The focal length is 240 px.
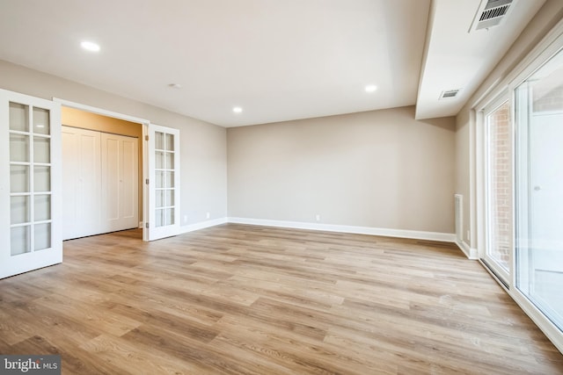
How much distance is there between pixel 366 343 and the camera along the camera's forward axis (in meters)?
1.67

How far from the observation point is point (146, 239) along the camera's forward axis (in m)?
4.58

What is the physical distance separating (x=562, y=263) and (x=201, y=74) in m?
4.05

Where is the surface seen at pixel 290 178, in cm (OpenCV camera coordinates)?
(22, -21, 583)

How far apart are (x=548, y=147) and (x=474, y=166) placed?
164 cm

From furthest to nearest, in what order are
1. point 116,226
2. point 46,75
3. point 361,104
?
1. point 116,226
2. point 361,104
3. point 46,75

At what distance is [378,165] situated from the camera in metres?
4.96

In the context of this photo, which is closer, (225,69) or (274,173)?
(225,69)

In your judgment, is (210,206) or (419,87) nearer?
(419,87)

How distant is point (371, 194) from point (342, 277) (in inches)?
104

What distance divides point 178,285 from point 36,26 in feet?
9.32

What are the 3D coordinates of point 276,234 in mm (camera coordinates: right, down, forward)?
(-103, 995, 5176)

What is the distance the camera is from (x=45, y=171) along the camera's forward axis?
127 inches

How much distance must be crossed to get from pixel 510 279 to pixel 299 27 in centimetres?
316

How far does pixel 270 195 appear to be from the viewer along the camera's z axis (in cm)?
607

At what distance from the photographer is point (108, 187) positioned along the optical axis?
5.37m

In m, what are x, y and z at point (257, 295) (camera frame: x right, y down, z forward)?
(-0.24, 1.07, 2.40)

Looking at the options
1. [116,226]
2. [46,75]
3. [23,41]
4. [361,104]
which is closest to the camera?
[23,41]

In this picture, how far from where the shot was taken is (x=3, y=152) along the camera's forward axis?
2814mm

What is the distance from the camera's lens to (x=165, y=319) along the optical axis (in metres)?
1.99

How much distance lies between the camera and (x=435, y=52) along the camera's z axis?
223 centimetres

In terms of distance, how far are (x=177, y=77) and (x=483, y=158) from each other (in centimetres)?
435

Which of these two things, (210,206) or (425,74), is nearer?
(425,74)
